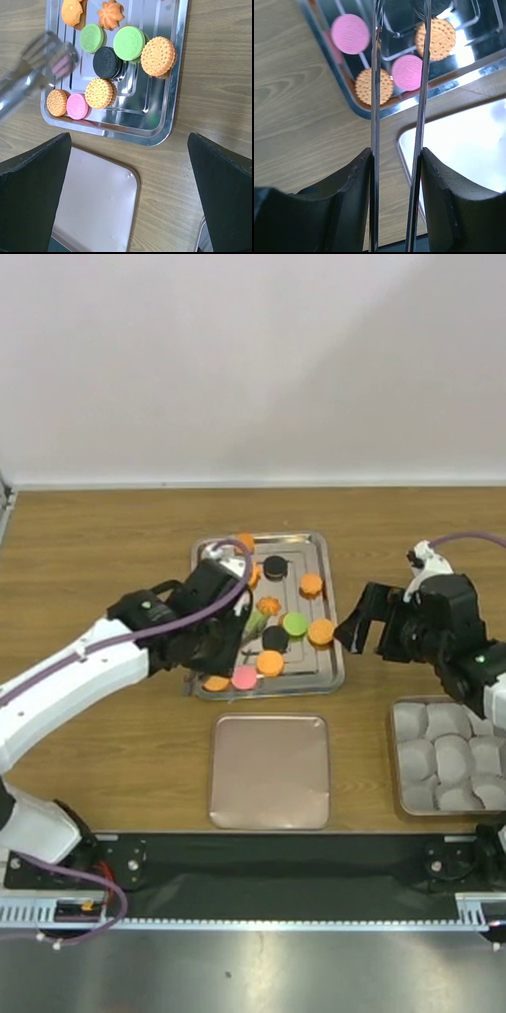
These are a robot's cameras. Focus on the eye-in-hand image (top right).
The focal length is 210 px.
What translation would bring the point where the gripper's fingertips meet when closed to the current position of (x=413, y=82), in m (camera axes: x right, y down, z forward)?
(0.031, -0.075, 0.112)

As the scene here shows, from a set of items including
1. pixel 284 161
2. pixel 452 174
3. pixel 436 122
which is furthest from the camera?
pixel 284 161

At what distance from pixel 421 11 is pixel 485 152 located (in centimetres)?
20.9

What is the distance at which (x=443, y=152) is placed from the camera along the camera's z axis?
291 millimetres

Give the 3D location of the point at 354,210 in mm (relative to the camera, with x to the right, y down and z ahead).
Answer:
(-11, 37, 91)

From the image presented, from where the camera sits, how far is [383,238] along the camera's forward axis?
1.132 feet

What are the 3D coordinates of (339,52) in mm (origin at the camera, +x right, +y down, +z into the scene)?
(-51, -92, 263)

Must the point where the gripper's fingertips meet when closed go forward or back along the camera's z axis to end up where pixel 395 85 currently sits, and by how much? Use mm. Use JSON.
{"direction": "forward", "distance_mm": 120}

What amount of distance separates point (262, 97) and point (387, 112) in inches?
6.71

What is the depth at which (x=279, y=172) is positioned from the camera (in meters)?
0.323

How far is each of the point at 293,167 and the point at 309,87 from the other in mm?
124

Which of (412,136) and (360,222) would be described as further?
(412,136)

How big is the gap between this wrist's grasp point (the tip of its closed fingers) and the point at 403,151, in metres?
0.150

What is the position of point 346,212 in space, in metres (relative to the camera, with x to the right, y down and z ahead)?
(-0.013, 0.033, 0.078)

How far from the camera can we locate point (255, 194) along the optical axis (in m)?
0.037

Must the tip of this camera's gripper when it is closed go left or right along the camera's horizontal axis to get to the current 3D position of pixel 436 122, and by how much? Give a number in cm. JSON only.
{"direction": "right", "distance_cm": 6.6}

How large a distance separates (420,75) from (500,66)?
0.102 metres

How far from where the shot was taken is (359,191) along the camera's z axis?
0.333 feet

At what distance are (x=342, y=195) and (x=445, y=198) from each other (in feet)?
0.119

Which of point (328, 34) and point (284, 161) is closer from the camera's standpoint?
point (328, 34)

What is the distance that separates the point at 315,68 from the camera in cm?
27.4

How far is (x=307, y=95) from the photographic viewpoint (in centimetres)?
28.5

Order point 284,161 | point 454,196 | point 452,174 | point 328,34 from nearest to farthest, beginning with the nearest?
point 454,196 < point 452,174 < point 328,34 < point 284,161

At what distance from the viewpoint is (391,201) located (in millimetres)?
323

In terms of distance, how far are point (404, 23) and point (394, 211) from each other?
276mm

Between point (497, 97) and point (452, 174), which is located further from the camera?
point (497, 97)

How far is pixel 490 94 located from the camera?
0.264 metres
